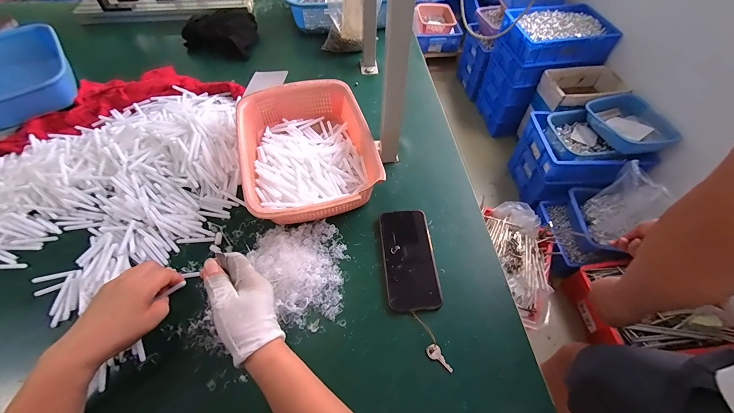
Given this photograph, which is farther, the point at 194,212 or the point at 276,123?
the point at 276,123

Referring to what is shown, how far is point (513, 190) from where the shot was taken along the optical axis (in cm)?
145.1

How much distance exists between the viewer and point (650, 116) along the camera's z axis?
45.79 inches

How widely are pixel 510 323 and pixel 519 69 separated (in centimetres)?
125.3

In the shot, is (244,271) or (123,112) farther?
(123,112)

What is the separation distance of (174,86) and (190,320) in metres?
0.507

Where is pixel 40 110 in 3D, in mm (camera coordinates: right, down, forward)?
(-653, -191, 621)

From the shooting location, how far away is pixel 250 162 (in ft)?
1.706

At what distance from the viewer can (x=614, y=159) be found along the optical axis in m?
1.144

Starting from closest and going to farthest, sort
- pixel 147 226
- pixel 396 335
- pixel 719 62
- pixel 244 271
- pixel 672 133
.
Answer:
pixel 244 271
pixel 396 335
pixel 147 226
pixel 672 133
pixel 719 62

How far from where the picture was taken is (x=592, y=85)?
1369 mm

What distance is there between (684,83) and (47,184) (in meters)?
2.429

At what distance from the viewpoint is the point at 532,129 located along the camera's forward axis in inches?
49.79

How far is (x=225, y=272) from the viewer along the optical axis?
0.360 metres

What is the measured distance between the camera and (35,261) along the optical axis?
47.0 centimetres

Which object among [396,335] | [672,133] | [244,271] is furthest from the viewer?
[672,133]

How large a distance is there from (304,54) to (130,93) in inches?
15.90

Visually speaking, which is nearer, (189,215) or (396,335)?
(396,335)

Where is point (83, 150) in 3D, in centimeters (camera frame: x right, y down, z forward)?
(-50.2, -10.0, 54.9)

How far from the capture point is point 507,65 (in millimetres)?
1409

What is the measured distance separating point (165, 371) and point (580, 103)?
4.997 ft

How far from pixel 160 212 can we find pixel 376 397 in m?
0.439

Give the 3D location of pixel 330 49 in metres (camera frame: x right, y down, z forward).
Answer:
(-0.093, -0.400, 0.790)
